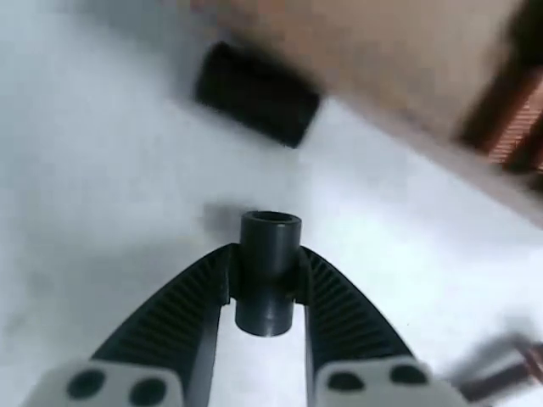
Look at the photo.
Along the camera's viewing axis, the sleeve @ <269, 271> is 116 millimeters out.
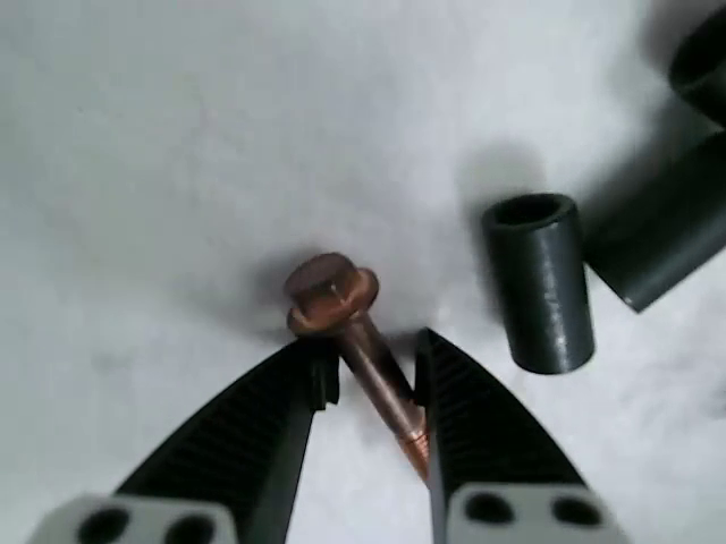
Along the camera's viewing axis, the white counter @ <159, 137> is 110 millimeters out.
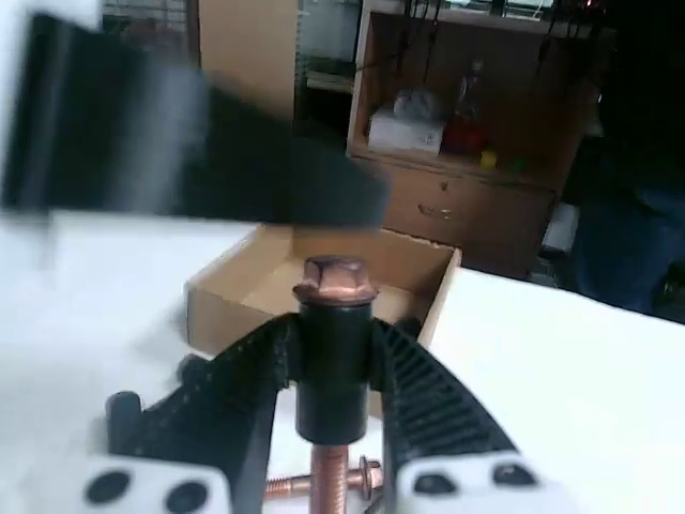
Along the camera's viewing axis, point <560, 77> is 1233 millimeters out.
